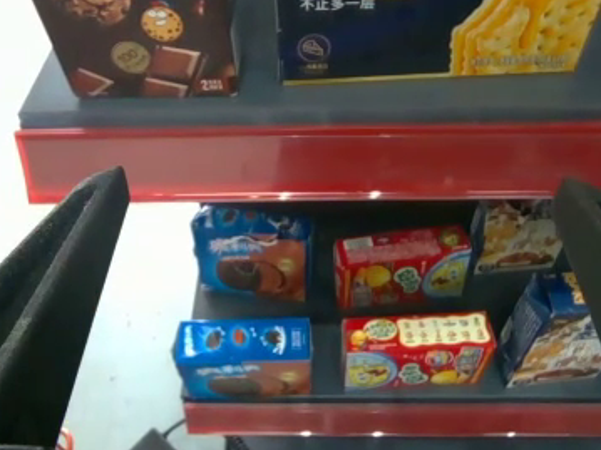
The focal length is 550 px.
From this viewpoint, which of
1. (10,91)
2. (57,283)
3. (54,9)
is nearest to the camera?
(57,283)

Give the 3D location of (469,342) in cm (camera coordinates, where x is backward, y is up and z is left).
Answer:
(-52.8, -11.3, -16.2)

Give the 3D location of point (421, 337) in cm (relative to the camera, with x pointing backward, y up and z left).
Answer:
(-53.4, -10.9, -11.7)

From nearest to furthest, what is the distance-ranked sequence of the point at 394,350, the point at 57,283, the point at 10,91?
the point at 57,283 → the point at 394,350 → the point at 10,91

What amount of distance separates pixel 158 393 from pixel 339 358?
2.059ft

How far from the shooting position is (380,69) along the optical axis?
28.0 centimetres

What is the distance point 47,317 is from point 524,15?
25.3 centimetres

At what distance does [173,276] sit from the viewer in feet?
4.160

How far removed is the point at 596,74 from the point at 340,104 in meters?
0.139

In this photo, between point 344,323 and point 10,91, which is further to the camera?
point 10,91

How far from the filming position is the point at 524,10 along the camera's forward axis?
0.845ft

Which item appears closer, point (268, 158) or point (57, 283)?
point (57, 283)

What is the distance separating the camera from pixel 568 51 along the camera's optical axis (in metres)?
0.278

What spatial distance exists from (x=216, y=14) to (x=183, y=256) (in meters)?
1.097

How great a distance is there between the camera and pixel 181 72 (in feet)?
0.884

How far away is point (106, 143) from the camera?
27.6 centimetres

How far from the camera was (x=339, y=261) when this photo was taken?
23.53 inches

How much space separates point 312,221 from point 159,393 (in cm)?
65.8

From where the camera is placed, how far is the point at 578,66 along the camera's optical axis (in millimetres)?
294

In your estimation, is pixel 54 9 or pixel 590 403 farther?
pixel 590 403

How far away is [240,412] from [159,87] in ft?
1.324

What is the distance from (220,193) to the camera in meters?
0.292

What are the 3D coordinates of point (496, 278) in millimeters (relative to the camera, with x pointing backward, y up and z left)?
(-673, -66, -239)
